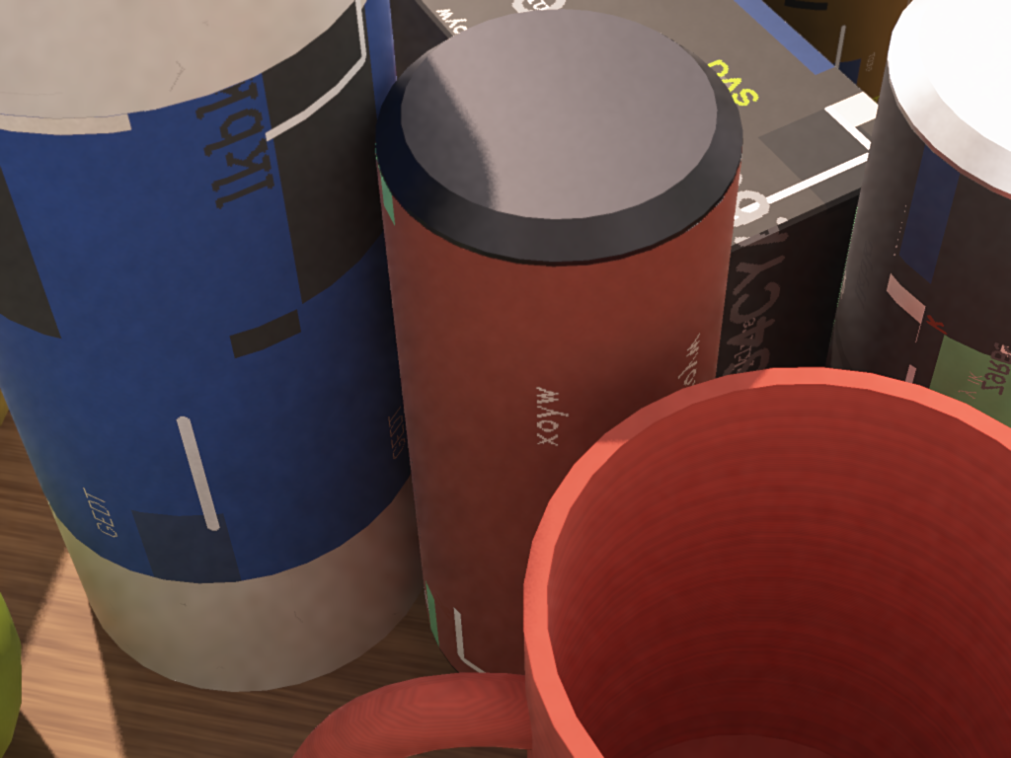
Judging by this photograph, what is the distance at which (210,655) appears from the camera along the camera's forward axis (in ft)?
1.028

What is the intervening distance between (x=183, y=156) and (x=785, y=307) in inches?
5.79

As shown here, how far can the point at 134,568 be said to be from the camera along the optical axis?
29.3 cm

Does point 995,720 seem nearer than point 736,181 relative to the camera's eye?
No

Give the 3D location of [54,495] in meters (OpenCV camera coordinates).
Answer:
(-0.081, 0.021, 0.292)

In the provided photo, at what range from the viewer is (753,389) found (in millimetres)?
229

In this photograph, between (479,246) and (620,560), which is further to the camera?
(620,560)

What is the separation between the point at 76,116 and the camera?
0.208 m

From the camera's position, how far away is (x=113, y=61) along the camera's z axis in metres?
0.202

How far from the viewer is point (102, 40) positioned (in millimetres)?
199

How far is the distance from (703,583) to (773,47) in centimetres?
12.6

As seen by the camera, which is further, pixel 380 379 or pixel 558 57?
pixel 380 379

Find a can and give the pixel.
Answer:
(542, 278)

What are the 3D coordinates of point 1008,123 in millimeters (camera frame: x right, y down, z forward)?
(76, -38, 245)

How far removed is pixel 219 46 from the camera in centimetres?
20.6

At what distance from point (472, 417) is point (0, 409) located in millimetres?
159

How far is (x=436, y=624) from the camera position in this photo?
316 mm

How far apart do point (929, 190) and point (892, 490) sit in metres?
0.048
